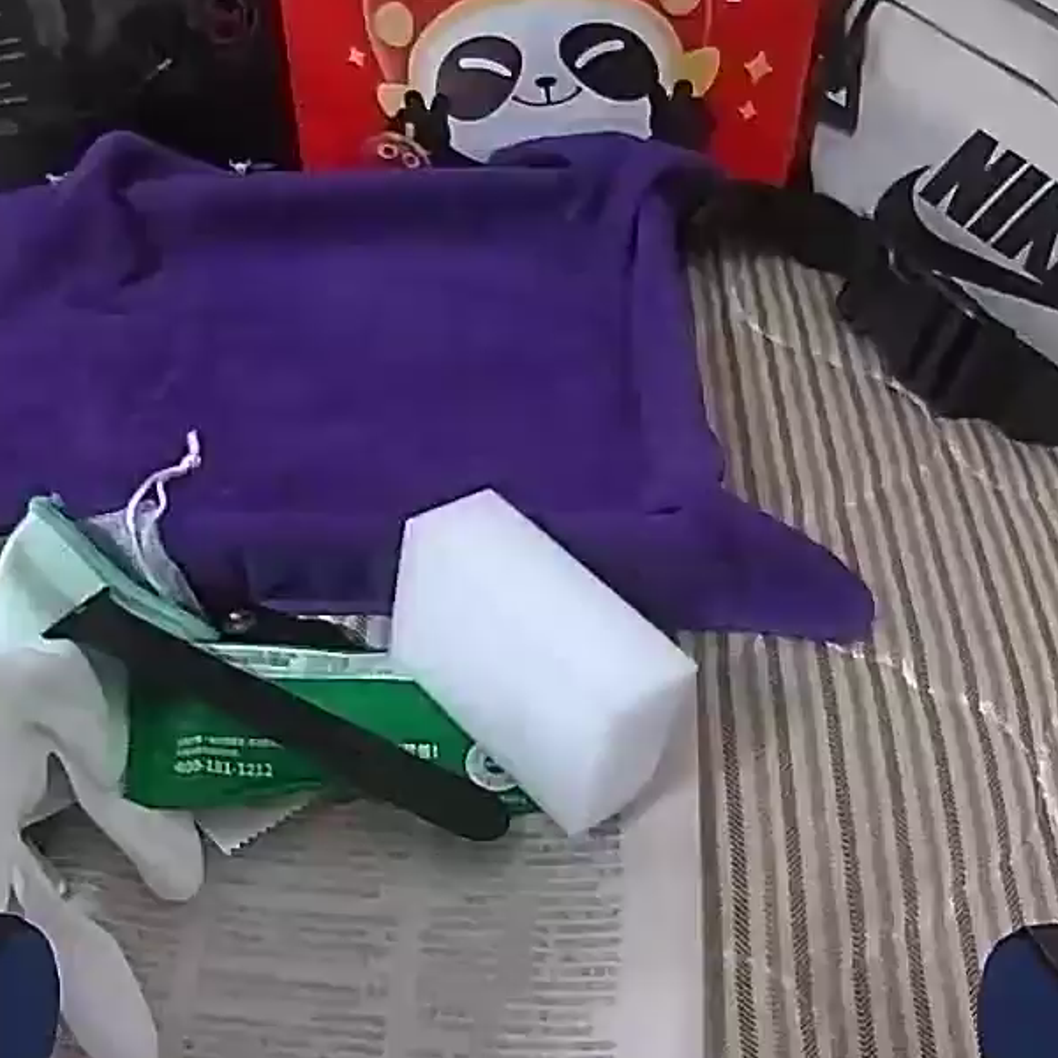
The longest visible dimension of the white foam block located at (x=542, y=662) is 9cm.
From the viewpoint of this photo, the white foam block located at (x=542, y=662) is 26cm away.
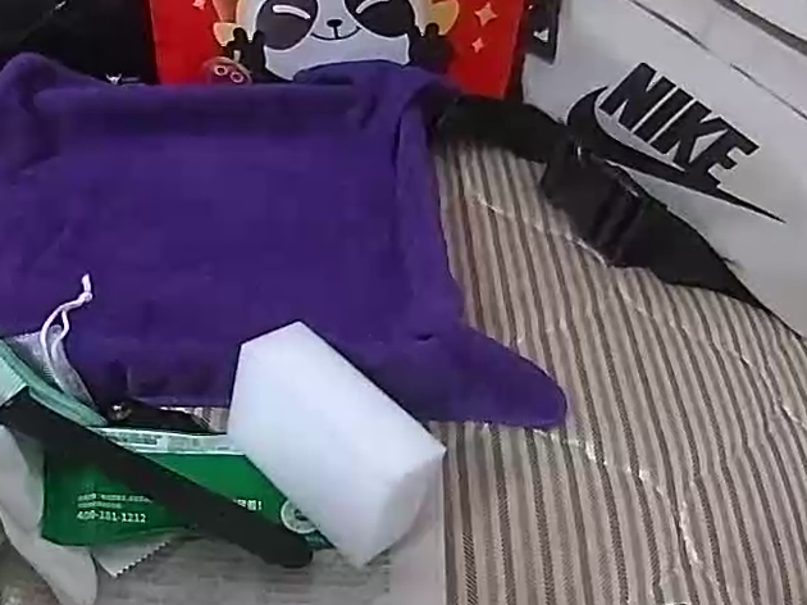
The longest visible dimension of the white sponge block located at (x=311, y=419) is 9cm.
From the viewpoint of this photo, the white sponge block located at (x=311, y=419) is 28cm away.
